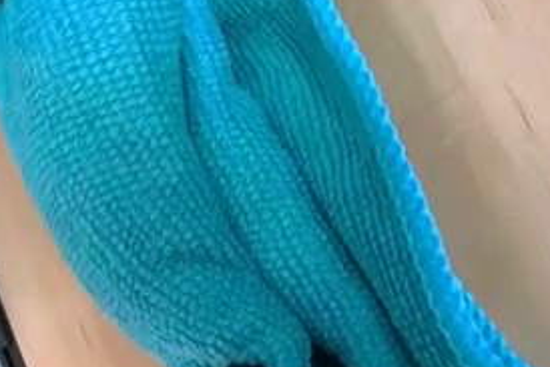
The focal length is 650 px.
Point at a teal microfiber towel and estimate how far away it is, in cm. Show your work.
Position in the image: (221, 181)
Edges: (95, 297), (390, 122)
Size in pixels = sqrt((390 - 95)^2 + (297 - 122)^2) = 343 px
Physical size ≈ 5.5 cm
Depth = focal length * physical size / size in pixels = 650 * 5.5 / 343 = 10.4 cm
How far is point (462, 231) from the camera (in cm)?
10.4
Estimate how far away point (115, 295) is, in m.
0.11
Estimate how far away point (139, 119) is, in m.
0.10
